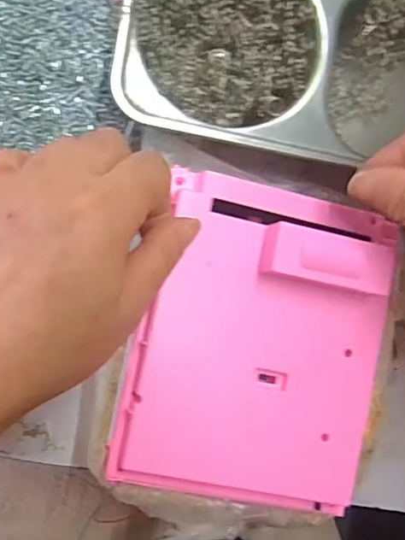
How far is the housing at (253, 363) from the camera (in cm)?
25.4
